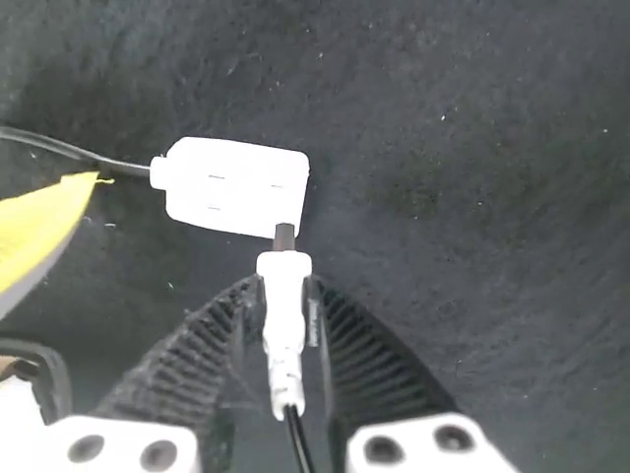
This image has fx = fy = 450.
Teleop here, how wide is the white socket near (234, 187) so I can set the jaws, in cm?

Around 3.4 centimetres across.

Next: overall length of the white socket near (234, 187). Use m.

Roughly 0.057 metres at its longest.

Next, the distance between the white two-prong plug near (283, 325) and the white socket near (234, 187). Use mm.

They're about 57 millimetres apart.

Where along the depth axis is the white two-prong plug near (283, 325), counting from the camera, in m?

It's about 0.125 metres away.

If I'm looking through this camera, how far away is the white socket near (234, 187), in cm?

15.8 centimetres or so.

